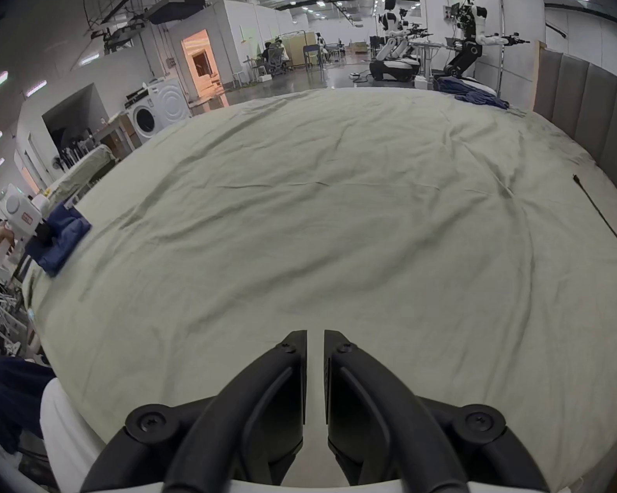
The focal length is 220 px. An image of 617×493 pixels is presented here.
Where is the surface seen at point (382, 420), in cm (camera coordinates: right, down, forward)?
(2.1, 5.1, 5.0)

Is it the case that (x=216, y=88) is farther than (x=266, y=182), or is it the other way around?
(x=216, y=88)

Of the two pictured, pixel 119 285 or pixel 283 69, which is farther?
pixel 283 69

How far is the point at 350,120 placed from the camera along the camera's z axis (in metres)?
0.46

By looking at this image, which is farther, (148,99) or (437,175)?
(148,99)

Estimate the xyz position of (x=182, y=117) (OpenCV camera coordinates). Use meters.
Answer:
(-1.673, -1.695, 2.308)

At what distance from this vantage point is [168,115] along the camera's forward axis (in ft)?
6.76

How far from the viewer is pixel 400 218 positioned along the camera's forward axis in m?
0.23

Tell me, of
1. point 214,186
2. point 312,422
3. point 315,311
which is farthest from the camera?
point 214,186

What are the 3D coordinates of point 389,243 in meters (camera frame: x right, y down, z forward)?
(0.081, -0.003, 0.213)

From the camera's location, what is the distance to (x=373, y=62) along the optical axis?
276.9 centimetres

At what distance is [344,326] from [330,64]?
7.10 metres

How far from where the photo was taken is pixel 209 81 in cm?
534.8

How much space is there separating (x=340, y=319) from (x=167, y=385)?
0.545 ft

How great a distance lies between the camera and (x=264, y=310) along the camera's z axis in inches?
7.33

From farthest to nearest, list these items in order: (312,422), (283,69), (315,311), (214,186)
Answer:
(283,69), (214,186), (315,311), (312,422)

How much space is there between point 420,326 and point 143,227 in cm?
41.4

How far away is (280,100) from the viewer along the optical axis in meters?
0.74

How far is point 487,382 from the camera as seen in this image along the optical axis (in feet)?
0.36

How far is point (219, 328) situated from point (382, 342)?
13.8 cm

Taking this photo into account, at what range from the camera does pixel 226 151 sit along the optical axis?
1.463ft

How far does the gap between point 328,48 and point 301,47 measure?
31.57 inches

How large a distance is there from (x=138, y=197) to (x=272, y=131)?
353 mm
